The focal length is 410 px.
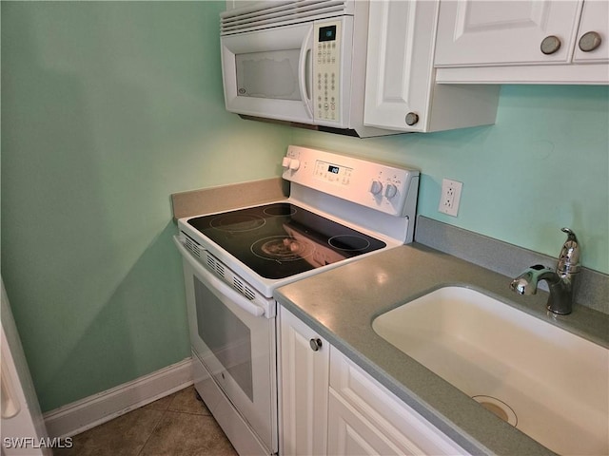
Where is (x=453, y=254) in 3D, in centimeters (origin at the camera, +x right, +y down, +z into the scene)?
(51, 9, 142)

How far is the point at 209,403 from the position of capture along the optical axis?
190cm

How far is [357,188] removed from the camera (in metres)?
1.58

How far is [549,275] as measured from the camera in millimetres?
1001

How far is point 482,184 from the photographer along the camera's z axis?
1.29m

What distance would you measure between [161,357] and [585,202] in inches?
72.1

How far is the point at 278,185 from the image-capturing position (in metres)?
2.06

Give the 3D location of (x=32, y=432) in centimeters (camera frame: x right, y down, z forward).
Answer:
(-74, 56, 112)

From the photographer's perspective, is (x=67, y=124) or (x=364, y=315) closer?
(x=364, y=315)

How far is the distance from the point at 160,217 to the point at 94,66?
2.06ft

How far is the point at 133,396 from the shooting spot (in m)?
1.95

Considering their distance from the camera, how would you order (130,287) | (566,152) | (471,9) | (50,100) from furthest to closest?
(130,287), (50,100), (566,152), (471,9)

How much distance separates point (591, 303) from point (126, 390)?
1881 mm

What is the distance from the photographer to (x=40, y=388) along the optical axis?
1694mm

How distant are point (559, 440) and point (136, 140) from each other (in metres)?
1.65

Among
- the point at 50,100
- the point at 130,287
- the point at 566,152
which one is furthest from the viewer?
the point at 130,287

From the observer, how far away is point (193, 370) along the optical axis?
2043 mm

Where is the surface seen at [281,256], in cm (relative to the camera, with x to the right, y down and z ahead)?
(-8, 10, 143)

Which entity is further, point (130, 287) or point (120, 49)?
point (130, 287)

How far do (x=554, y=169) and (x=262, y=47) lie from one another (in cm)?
102

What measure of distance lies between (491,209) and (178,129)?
1.24 m

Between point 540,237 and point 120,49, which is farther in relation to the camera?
point 120,49

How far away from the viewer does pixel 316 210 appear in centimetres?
187
